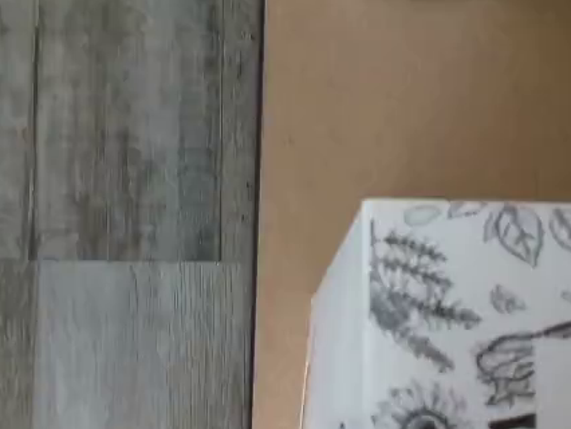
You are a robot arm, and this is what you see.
Question: Which one's further back, the point at (126, 278) or the point at (527, 373)?
A: the point at (527, 373) B: the point at (126, 278)
Answer: B: the point at (126, 278)

Question: What distance separates the point at (280, 47) from the camera?
A: 9 centimeters B: 61 centimeters C: 32 centimeters D: 17 centimeters
Answer: C: 32 centimeters

Question: Between the point at (48, 204) and the point at (487, 380), what's the distance?
A: 96 centimeters B: 17 centimeters C: 30 centimeters D: 54 centimeters
Answer: C: 30 centimeters

Question: How far away does the point at (48, 204) sit from the point where this was shot?
A: 26 centimeters B: 38 centimeters
Answer: B: 38 centimeters

Question: For my depth test, please say which of the point at (487, 380) and the point at (237, 149) is the farther object.
A: the point at (237, 149) B: the point at (487, 380)
Answer: A: the point at (237, 149)

Question: camera to the point at (385, 353) distance pls
A: 18 centimeters B: 12 centimeters
Answer: B: 12 centimeters

